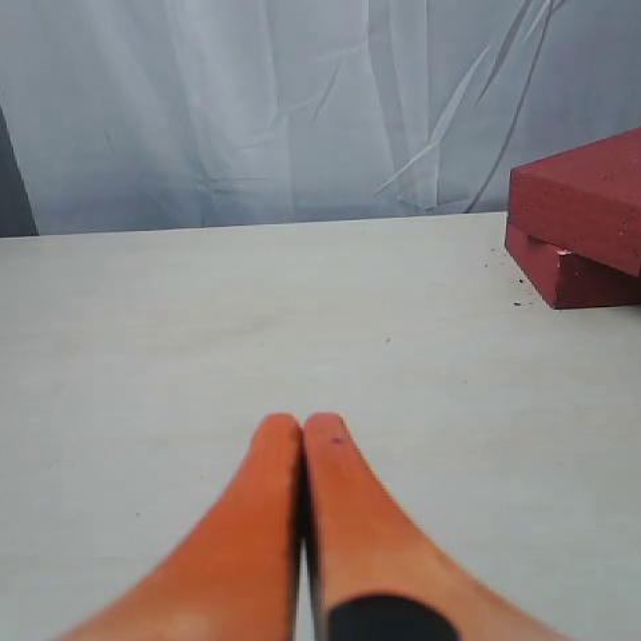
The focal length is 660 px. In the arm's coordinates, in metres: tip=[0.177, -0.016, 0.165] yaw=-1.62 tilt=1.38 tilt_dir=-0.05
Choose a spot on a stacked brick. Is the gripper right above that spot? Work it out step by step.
Stacked brick: pixel (622, 194)
Going straight down, the gripper lands: below the picture
Offset right in the picture ≈ 0.228 m
Offset up in the picture ≈ 0.347 m
Picture right, in the arm's axes = (cos(yaw), sin(yaw)) = (cos(-1.62), sin(-1.62)) = (-0.049, -0.999)
Picture up, in the arm's axes = (-sin(yaw), cos(yaw)) = (0.999, -0.049)
Move = offset right × picture right + offset up × picture up = 0.228 × (-0.049, -0.999) + 0.347 × (0.999, -0.049) = (0.335, -0.245) m
New position = tip + move = (0.177, -0.016) + (0.335, -0.245) = (0.512, -0.261) m
Length of the move = √(0.335² + (-0.245)²) = 0.415 m
Lined up (within 0.02 m)? 0.415 ≥ 0.02, so no
